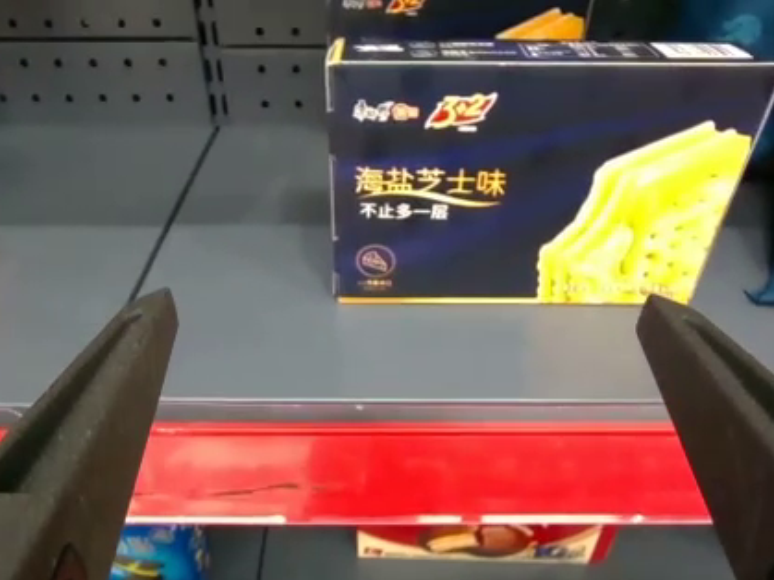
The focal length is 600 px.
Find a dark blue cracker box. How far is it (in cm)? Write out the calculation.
Position in the image: (538, 157)
Edges: (332, 170), (742, 175)
Apparent size = √((742 - 332)² + (175 - 170)²) = 410 px
Actual size ≈ 16.3 cm
Distance = focal length · actual size / apparent size = 600 · 16.3 / 410 = 23.9 cm
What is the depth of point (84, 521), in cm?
8.2
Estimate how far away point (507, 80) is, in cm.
21.5
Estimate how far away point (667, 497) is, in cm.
23.5
